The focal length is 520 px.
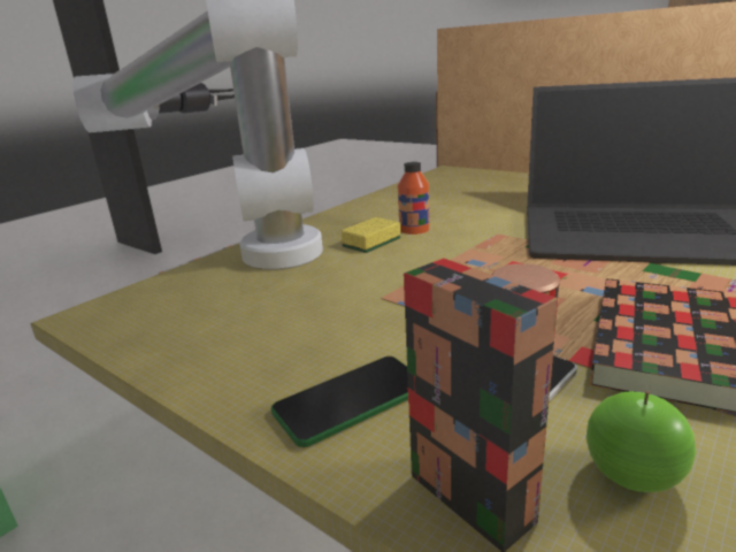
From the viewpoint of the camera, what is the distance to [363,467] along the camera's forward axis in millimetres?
423

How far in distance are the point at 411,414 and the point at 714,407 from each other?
0.927ft

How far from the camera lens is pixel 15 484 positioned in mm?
1453

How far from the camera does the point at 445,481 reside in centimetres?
37.4

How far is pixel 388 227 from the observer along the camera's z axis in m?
0.89

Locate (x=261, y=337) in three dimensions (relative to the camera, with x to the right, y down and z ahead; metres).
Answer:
(-0.128, 0.074, 0.630)

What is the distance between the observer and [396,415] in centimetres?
48.0

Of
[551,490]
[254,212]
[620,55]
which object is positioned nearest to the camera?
[551,490]

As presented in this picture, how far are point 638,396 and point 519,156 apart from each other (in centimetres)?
102.2

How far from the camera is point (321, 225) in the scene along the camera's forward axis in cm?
102.1

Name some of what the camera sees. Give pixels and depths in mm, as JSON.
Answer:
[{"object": "phone", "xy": [342, 401], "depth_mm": 491}, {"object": "laptop", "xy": [634, 171], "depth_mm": 939}, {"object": "bottle", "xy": [413, 200], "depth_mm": 915}, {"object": "book", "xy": [667, 343], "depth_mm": 513}]

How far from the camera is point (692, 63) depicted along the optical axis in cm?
102.6

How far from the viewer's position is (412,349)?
0.36m

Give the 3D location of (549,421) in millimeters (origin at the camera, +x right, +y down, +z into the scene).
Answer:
(159, 128, 460)

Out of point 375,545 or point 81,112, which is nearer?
point 375,545

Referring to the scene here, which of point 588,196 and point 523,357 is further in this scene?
point 588,196

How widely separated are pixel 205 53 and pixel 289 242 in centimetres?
29.9

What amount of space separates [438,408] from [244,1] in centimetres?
58.2
